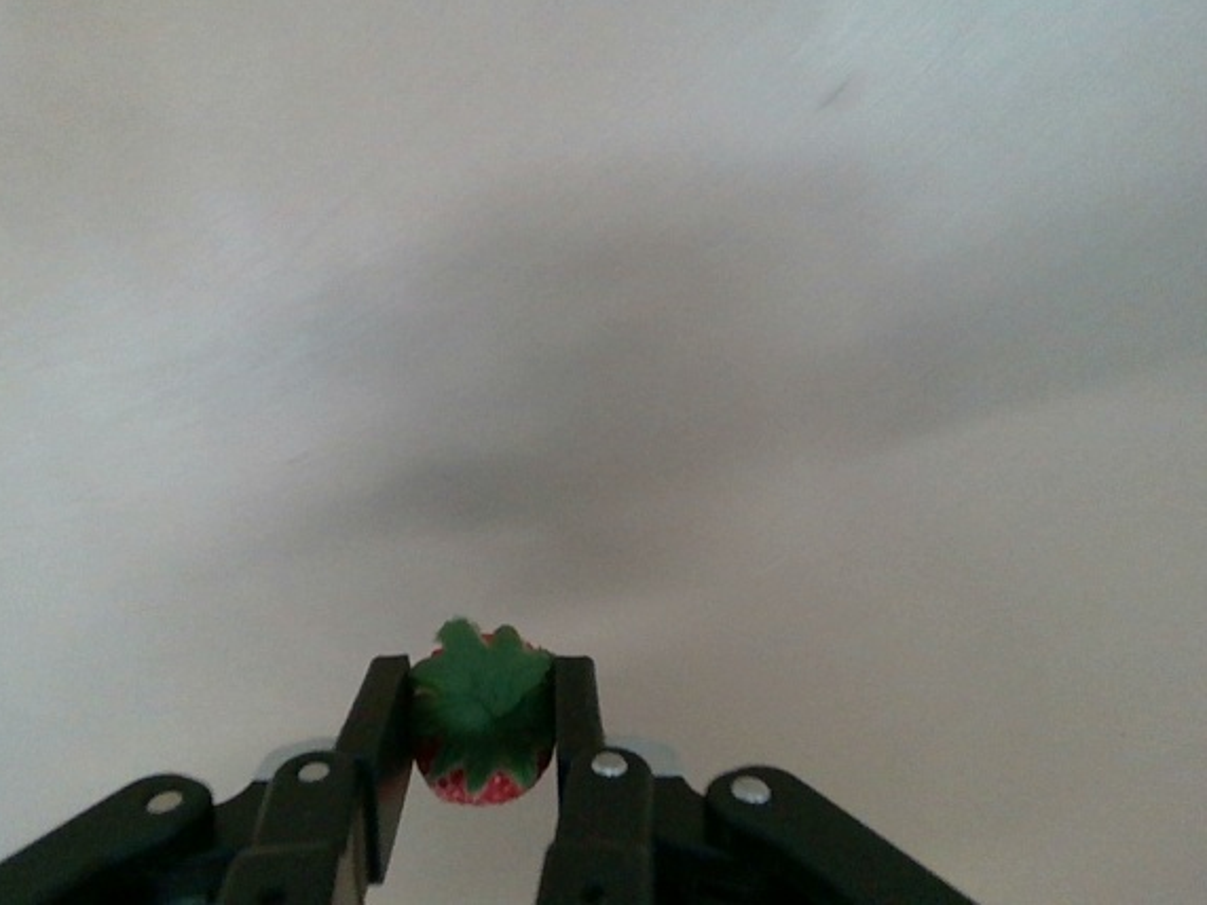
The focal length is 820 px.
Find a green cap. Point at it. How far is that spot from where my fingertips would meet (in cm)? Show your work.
Where the fingertips would meet: pixel (482, 698), depth: about 16.4 cm
Green cap: pixel (483, 722), depth: about 14.2 cm
Ahead = object depth - fingertip depth = 14.2 - 16.4 = -2.2 cm
Right of the fingertips: about 0.2 cm
Down from the fingertips: about -0.4 cm
Total distance = sqrt(ahead^2 + right^2 + down^2) = sqrt((-2.2)^2 + 0.2^2 + (-0.4)^2) = 2.2 cm
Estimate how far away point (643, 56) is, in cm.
24.7
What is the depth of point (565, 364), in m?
0.282
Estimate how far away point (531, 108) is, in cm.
25.9
